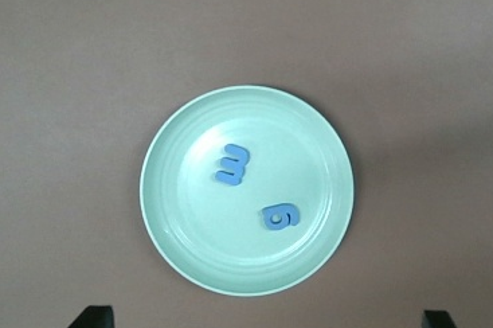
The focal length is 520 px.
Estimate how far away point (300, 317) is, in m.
0.526
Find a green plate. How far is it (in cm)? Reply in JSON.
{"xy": [246, 149], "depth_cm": 50.2}
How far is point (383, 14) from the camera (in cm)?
51.0
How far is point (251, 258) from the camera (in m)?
0.511
